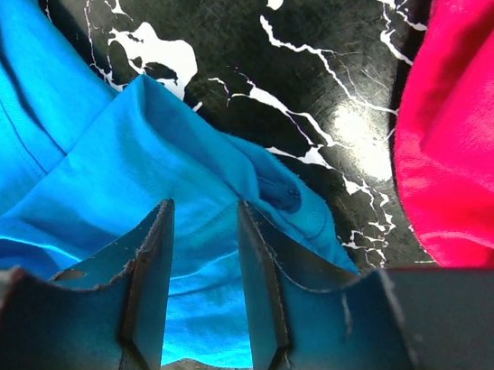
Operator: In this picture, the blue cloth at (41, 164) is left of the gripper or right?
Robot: left
